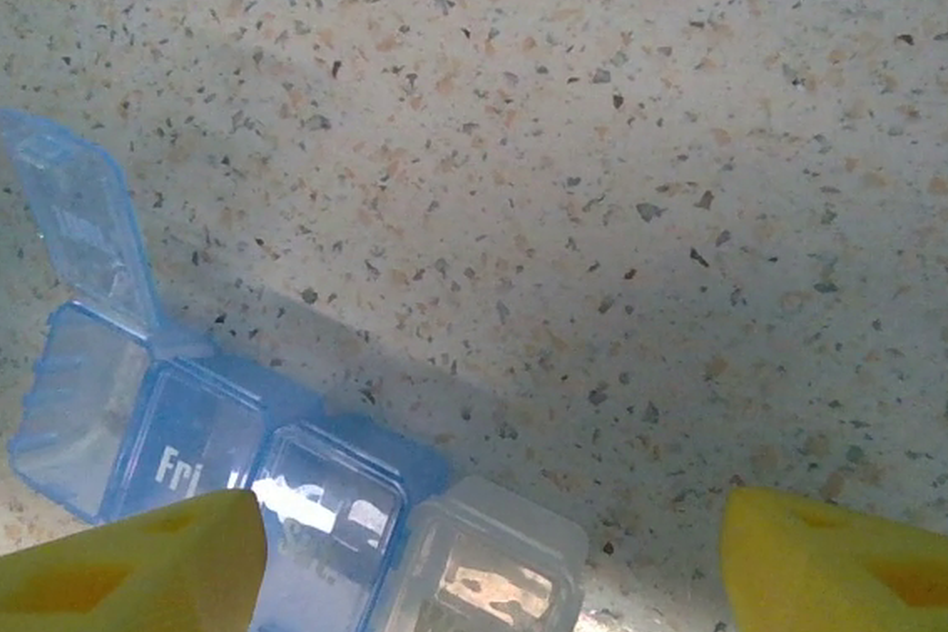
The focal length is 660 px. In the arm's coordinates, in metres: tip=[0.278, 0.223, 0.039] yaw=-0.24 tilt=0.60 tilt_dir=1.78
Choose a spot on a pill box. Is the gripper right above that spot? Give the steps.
Pill box: pixel (211, 457)
Spot straight below the gripper: (535, 477)
Offset right in the image ≈ -0.056 m
Offset up in the image ≈ 0.004 m
Image right, in the arm's axes = (cos(yaw), sin(yaw)) = (cos(-0.24), sin(-0.24)) = (0.971, -0.238)
Image up, in the arm's axes = (-sin(yaw), cos(yaw)) = (0.238, 0.971)
Move = offset right * image right + offset up * image up = -0.056 * (0.971, -0.238) + 0.004 * (0.238, 0.971) = (-0.053, 0.017) m
New position = tip + move = (0.278, 0.223) + (-0.053, 0.017) = (0.225, 0.240) m
Length of the move = sqrt((-0.053)^2 + 0.017^2) = 0.056 m
Lined up (within 0.02 m)? 0.056 >= 0.02, so no
